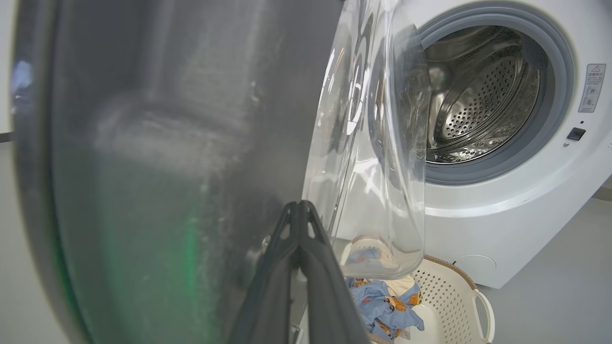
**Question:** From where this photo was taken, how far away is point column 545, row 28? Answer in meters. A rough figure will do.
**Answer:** 0.32 m

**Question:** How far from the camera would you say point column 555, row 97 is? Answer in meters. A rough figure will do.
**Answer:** 0.36 m

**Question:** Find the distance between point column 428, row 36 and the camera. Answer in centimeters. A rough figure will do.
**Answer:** 37 cm

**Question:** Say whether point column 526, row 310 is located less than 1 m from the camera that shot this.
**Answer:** Yes

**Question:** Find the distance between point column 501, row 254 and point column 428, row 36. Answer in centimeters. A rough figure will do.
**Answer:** 51 cm

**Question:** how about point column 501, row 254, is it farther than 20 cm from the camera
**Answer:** Yes

